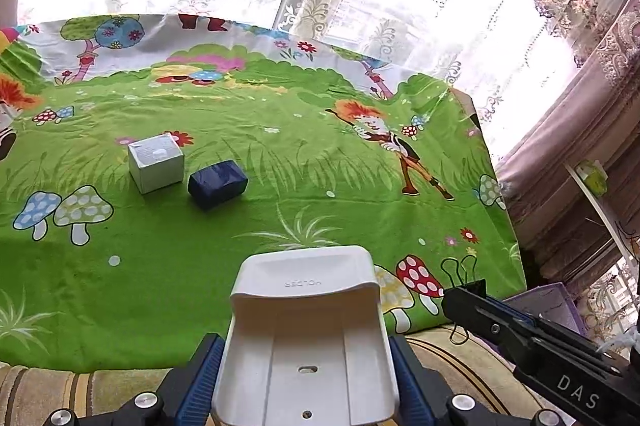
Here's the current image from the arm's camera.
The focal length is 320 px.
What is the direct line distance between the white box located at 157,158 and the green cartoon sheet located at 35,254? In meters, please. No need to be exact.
roughly 0.14 m

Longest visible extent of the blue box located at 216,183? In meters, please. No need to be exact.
roughly 0.05 m

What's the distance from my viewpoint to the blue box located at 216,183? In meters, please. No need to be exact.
roughly 0.26 m

